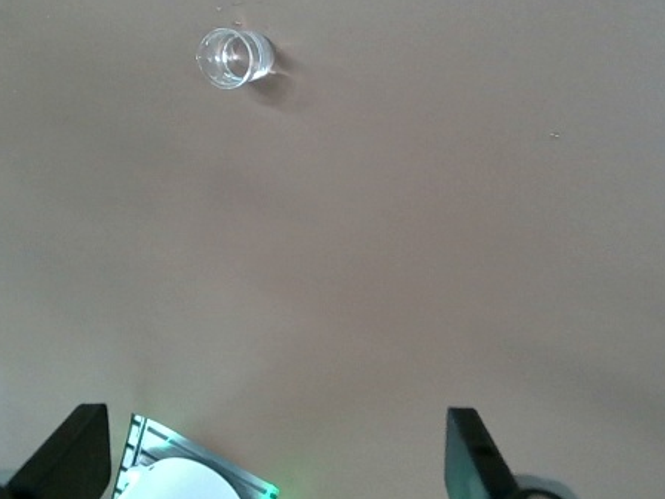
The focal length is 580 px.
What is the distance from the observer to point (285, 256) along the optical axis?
57.7cm

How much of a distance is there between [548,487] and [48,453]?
567 millimetres

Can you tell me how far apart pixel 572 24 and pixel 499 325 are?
0.878 ft

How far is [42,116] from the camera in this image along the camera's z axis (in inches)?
23.73

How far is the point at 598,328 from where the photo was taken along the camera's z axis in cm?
51.5

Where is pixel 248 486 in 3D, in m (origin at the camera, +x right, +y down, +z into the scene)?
(-0.099, 0.279, 0.694)

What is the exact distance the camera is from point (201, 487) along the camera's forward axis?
674 mm

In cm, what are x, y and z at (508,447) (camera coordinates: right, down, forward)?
(17.2, 19.4, 57.9)

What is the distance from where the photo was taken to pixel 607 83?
1.464 ft

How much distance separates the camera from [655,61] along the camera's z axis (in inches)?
17.02

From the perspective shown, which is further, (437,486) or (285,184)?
(437,486)

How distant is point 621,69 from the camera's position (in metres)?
0.440

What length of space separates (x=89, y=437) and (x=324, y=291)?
17.44 inches

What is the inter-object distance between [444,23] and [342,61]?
93mm

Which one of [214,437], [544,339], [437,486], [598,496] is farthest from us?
[214,437]

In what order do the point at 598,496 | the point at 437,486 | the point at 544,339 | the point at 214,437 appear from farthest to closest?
the point at 214,437, the point at 437,486, the point at 598,496, the point at 544,339

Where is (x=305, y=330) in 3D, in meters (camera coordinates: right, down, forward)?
(-0.029, 0.082, 0.600)

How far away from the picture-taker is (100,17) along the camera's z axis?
1.792 feet

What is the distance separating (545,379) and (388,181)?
0.771 ft

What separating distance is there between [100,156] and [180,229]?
0.116 m

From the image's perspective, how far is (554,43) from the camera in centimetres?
44.7

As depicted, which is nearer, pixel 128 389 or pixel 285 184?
pixel 285 184

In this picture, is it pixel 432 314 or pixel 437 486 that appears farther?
pixel 437 486
